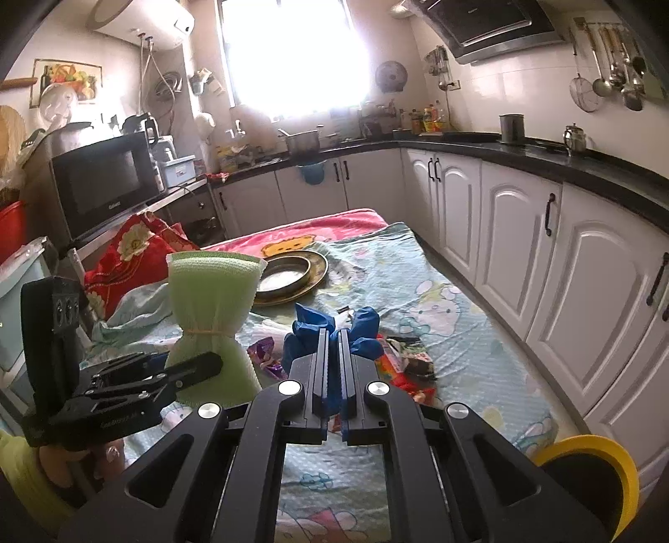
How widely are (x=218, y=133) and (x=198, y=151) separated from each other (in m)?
0.304

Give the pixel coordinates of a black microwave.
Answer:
(99, 183)

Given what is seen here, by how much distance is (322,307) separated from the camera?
40.7cm

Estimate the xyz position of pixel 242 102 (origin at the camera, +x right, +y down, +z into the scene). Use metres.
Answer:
(-0.744, -1.421, 1.683)

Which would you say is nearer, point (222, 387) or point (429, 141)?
point (222, 387)

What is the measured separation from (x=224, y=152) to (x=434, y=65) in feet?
6.114

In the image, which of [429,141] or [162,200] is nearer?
[162,200]

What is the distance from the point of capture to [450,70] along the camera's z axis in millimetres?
1321

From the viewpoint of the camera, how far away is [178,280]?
0.178 m

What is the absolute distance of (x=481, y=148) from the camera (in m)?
0.738

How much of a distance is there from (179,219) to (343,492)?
1747 millimetres

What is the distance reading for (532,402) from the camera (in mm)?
194

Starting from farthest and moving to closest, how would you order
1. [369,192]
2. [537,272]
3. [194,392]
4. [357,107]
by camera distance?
1. [357,107]
2. [369,192]
3. [537,272]
4. [194,392]

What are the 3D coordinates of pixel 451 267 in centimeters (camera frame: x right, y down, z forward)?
(68.0, -3.9, 136.1)

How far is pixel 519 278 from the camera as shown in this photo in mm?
739

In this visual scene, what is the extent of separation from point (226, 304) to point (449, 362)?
0.255 metres

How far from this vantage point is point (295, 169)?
1.512 meters

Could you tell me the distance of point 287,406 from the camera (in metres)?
0.073
